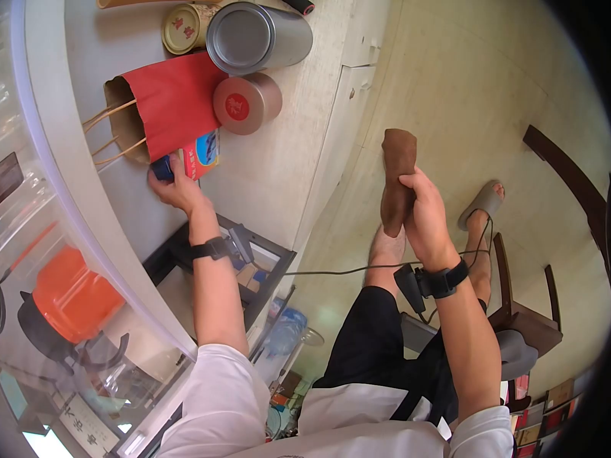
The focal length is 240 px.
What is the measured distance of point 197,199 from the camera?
36.3 cm

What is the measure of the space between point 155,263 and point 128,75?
45.5cm

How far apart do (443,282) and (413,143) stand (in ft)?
0.612

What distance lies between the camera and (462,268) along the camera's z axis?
25.4 cm

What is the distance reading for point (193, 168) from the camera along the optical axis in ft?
1.349

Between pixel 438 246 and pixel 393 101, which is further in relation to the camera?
pixel 393 101

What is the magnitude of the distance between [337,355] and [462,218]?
0.714 metres

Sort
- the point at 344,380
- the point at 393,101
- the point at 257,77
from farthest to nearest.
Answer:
the point at 393,101 > the point at 344,380 > the point at 257,77

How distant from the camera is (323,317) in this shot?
179.5 centimetres

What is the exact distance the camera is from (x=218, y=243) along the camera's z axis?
0.354m

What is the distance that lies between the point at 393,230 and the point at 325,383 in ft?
1.188

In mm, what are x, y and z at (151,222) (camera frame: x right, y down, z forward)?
(-355, -14, 460)

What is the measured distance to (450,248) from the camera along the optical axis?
257 millimetres

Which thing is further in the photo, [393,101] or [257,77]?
[393,101]

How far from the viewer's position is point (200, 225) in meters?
0.354

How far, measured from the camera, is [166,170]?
371 mm

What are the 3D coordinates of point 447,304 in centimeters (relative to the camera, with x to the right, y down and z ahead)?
(18.7, 9.6, 25.2)

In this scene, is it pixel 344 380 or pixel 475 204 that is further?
pixel 475 204

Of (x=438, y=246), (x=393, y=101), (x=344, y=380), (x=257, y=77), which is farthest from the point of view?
(x=393, y=101)

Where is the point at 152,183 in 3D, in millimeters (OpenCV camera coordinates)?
(-294, -90, 378)

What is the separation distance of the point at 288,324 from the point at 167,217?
139.7 centimetres

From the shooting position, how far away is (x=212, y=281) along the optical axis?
0.325 m

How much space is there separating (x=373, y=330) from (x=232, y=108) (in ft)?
1.683
